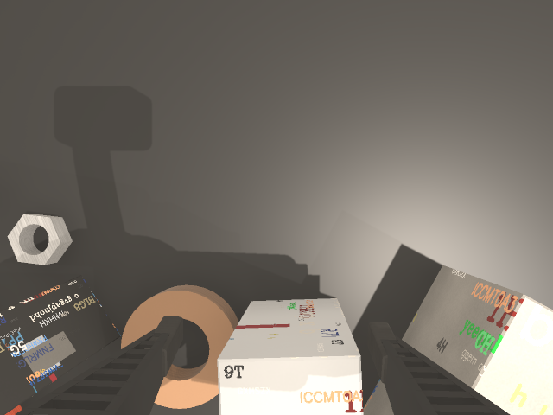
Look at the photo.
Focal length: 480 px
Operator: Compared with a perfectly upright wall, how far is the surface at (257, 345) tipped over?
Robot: About 0 degrees.
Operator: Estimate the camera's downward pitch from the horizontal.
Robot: About 87 degrees.
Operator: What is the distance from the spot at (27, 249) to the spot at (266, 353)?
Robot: About 16.8cm.
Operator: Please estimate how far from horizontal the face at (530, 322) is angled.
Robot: About 0 degrees.
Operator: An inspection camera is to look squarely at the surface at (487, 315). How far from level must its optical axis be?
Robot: About 0 degrees.
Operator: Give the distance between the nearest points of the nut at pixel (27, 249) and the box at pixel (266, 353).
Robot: About 10.6cm.
